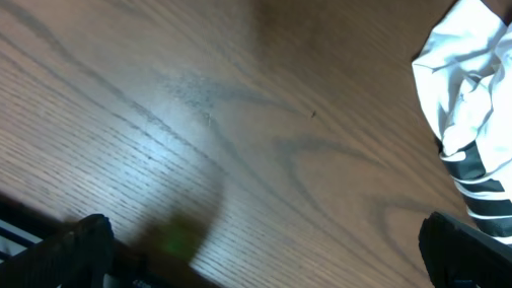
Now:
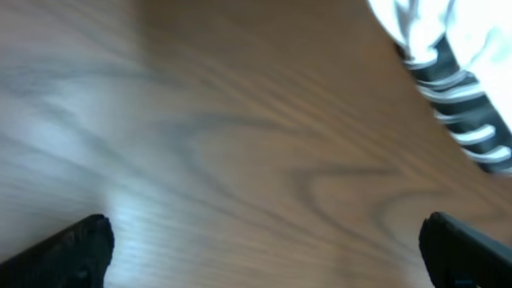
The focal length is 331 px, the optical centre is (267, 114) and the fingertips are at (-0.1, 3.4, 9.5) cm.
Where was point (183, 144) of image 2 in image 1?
[289, 158]
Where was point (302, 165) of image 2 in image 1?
[381, 194]
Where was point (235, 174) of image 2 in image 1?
[325, 191]
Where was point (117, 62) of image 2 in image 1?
[253, 89]
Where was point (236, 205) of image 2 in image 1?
[321, 217]
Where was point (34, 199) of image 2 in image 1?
[178, 179]
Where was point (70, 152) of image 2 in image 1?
[209, 150]
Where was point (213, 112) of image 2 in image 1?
[317, 137]
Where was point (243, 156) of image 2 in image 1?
[334, 177]
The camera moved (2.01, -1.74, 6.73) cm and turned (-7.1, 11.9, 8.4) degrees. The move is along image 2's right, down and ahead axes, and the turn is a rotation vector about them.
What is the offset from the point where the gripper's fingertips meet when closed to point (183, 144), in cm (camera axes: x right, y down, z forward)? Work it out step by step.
Same point in image 1: (289, 158)
Lens distortion: small
With the camera's turn undone = (289, 158) rotated by (7.1, -11.9, -8.4) degrees = (223, 118)
Parallax in x = 223 - 183 = 40 px
Pixels from centre = 223 - 267 = -44 px
Depth = (focal length × move right - pixels from centre × move ahead) / parallax = (331 × 2.01 - (-44) × 6.73) / 40 = (665.31 - (-296.12)) / 40 = 961.43 / 40 = 24.0 cm
Right of the camera = (x - centre x) × depth / focal length = (183 - 267) × 24.0 / 331 = -6.1 cm
Down from the camera = (y - centre y) × depth / focal length = (144 - 114) × 24.0 / 331 = 2.2 cm
Offset = (right, down, depth) - fingertips = (-6.1, 2.2, 24.0) - (-0.1, 3.4, 9.5) = (-6.0, -1.2, 14.5) cm
If I closed now, would that point be between the fingertips? no
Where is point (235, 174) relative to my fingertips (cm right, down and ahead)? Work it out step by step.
Same point in image 1: (325, 191)
Lens distortion: small
With the camera's turn undone = (325, 191) rotated by (7.1, -11.9, -8.4) degrees = (263, 144)
Parallax in y = 144 - 174 = -30 px
Pixels from centre = 144 - 114 = 30 px
Depth = (focal length × move down - pixels from centre × move ahead) / parallax = (331 × (-1.74) - 30 × 6.73) / (-30) = (-575.94 - 201.9) / (-30) = -777.84 / (-30) = 25.9 cm
Right of the camera = (x - centre x) × depth / focal length = (235 - 267) × 25.9 / 331 = -2.5 cm
Down from the camera = (y - centre y) × depth / focal length = (174 - 114) × 25.9 / 331 = 4.7 cm
Offset = (right, down, depth) - fingertips = (-2.5, 4.7, 25.9) - (-0.1, 3.4, 9.5) = (-2.4, 1.3, 16.4) cm
If I closed now, would that point be between the fingertips? no
